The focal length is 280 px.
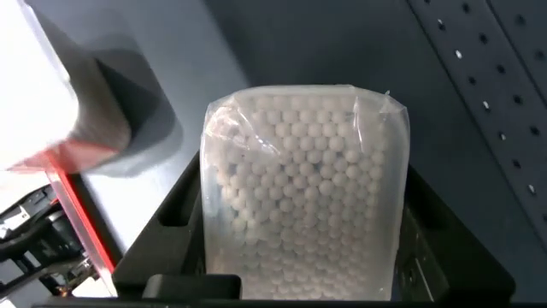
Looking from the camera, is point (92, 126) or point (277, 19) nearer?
point (92, 126)

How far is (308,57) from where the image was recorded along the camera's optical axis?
0.740 feet

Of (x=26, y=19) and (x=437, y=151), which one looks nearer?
(x=26, y=19)

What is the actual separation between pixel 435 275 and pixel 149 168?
182 millimetres

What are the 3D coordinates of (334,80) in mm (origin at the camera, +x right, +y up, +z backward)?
(49, 57, -222)

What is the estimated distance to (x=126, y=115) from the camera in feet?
0.665

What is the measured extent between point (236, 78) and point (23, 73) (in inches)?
4.97

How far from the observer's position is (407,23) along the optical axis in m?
0.228

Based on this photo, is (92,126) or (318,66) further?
(318,66)

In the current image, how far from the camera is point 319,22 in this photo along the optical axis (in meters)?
0.230

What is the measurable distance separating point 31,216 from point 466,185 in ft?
3.470

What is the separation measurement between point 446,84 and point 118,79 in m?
0.253

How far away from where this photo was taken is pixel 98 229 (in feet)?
0.636

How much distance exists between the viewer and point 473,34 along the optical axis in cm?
20.4

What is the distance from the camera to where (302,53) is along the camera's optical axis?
22.6 cm

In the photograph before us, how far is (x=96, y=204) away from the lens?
19.4 cm

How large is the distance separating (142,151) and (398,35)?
0.717 feet

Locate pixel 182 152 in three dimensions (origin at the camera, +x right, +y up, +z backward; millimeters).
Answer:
(-65, 0, -200)

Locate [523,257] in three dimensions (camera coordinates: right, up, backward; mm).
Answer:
(196, -83, -219)

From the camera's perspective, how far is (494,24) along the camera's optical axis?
192 mm

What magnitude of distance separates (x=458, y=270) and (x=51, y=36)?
7.65 inches
